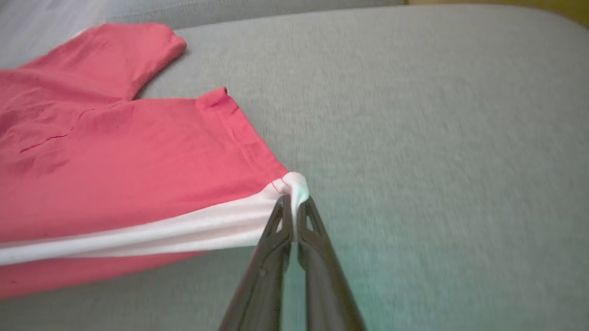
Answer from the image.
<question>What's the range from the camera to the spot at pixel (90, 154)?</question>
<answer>Estimated at 7.1 inches.</answer>
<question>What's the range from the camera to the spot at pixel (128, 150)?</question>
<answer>Estimated at 7.0 inches.</answer>
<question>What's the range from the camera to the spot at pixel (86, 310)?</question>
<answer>Estimated at 5.4 inches.</answer>
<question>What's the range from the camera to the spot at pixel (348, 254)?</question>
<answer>Estimated at 5.6 inches.</answer>
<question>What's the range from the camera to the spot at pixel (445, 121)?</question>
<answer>Estimated at 7.3 inches.</answer>
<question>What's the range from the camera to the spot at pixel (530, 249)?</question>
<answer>Estimated at 5.4 inches.</answer>
